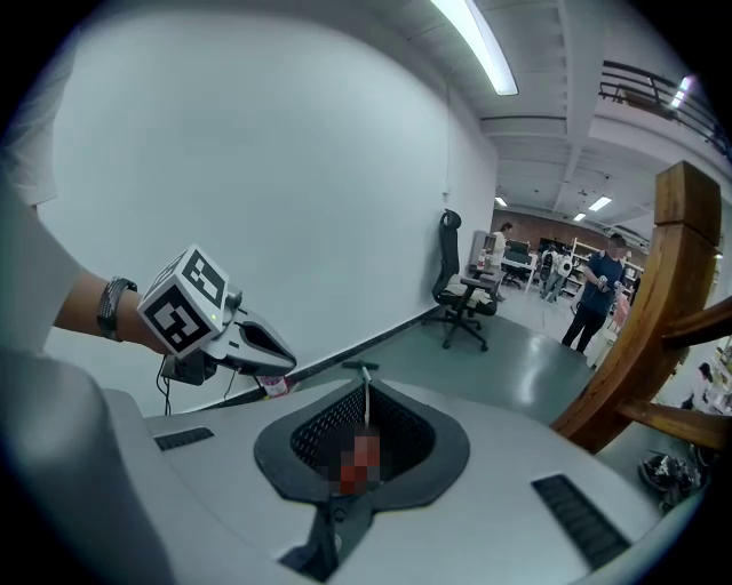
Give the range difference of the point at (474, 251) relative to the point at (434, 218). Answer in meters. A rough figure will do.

The point at (474, 251) sits deeper in the scene than the point at (434, 218), by 0.8m.

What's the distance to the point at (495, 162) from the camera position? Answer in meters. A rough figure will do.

The estimated depth of the point at (495, 162) from the camera is 2.0m.

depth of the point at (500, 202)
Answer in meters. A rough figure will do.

From the viewpoint of this photo, the point at (500, 202) is 4.3m away.

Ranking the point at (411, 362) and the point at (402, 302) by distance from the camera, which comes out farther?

Of the point at (411, 362) and the point at (402, 302), the more remote from the camera is the point at (402, 302).

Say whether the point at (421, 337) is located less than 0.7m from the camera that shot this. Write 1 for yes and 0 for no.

0

